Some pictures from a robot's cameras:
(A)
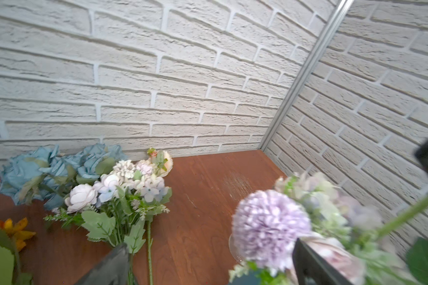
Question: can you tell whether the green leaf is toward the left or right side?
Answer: left

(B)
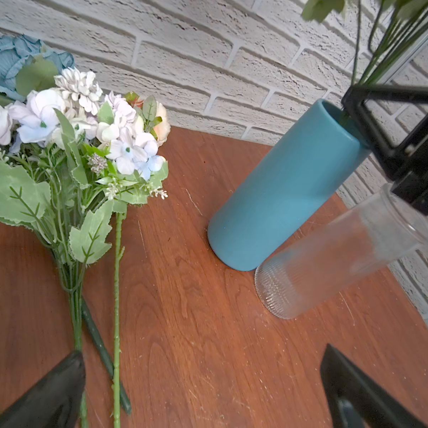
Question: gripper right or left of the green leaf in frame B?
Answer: right

